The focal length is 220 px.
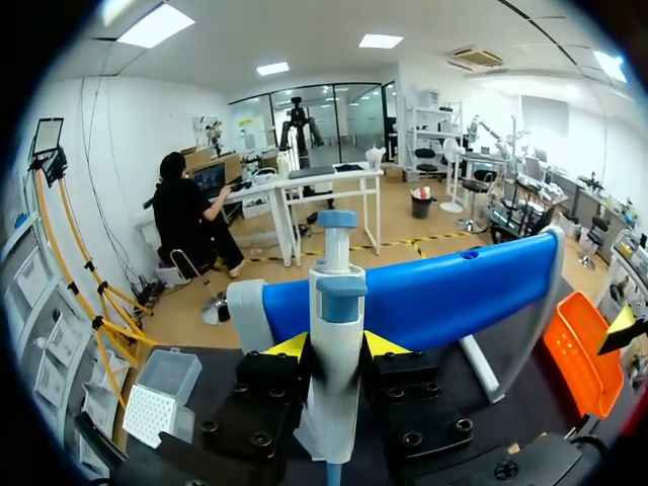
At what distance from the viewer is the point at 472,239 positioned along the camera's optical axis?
1982 millimetres

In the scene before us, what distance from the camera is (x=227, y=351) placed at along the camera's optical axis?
360 millimetres

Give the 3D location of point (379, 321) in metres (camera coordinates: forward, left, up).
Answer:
(0.123, -0.027, -0.041)

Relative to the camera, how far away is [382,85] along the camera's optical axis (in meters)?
4.111

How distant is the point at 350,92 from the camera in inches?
170.03

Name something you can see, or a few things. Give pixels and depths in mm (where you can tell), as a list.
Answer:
- pipette (338, 303): 80 mm
- tip box (162, 400)

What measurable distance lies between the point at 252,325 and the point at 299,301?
3.0 cm

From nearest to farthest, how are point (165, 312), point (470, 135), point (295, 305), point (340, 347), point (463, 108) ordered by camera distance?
point (340, 347)
point (295, 305)
point (165, 312)
point (470, 135)
point (463, 108)

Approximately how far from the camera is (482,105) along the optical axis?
326.7cm

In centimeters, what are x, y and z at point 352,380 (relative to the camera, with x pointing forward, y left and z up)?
(9.0, -0.9, -6.1)

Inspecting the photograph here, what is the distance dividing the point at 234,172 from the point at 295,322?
3425 mm

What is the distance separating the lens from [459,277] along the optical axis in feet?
0.391

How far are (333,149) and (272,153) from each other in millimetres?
2084

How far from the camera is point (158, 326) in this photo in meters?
1.355

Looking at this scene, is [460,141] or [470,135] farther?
[460,141]

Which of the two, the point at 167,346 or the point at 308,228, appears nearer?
the point at 167,346

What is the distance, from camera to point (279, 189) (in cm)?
157.3

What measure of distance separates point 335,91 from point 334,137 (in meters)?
1.273
